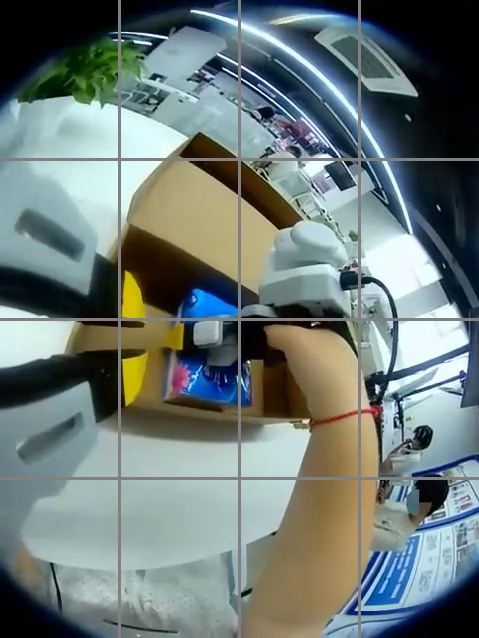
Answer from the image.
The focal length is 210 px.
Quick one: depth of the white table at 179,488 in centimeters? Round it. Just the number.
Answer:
19
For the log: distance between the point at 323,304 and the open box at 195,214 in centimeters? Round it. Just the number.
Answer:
17
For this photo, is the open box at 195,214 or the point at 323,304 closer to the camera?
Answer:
point at 323,304
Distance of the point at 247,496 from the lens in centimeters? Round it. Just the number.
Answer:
25
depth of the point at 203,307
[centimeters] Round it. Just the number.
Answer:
24
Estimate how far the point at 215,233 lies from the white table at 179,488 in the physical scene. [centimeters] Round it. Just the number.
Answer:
31
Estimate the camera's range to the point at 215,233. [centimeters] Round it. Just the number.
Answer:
23
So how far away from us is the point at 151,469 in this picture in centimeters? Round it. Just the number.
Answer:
18
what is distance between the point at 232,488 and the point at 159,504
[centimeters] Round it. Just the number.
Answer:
11
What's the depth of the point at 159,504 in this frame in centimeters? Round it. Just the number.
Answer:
17
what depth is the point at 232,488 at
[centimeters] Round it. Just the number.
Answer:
24
